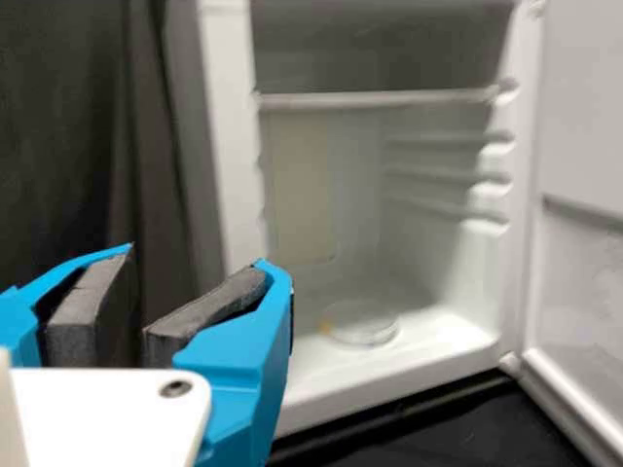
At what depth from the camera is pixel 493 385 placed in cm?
46.7

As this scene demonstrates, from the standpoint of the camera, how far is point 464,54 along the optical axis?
0.472m

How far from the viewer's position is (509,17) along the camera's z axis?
0.419 metres

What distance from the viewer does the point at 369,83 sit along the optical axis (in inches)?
24.30

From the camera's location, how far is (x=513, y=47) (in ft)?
1.383

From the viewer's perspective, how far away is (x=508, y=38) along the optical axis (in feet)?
1.386

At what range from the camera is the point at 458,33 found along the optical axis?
0.477 m

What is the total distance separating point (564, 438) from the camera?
0.427 meters

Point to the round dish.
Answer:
(365, 327)
